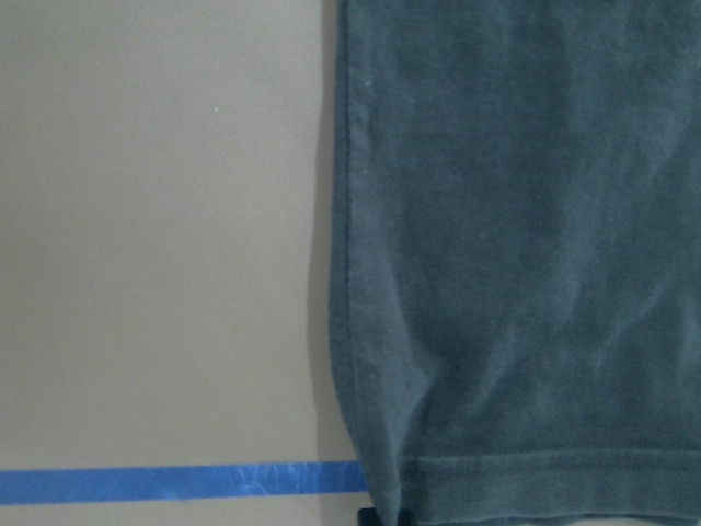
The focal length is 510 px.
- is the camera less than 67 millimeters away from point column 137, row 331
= no
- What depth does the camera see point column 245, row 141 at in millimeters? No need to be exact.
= 144
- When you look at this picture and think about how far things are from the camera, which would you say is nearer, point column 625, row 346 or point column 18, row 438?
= point column 18, row 438
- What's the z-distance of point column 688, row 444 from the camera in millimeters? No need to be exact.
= 181
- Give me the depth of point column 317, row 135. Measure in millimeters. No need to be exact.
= 148
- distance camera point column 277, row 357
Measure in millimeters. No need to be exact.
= 151
